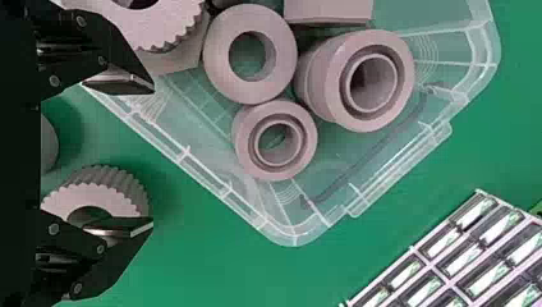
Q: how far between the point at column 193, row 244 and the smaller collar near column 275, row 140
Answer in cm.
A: 19.7 centimetres
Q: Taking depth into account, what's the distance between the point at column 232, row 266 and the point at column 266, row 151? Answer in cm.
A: 20.3 centimetres
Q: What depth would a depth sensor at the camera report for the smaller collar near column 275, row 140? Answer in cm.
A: 37.5 centimetres
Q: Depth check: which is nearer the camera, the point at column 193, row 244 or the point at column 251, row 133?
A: the point at column 251, row 133
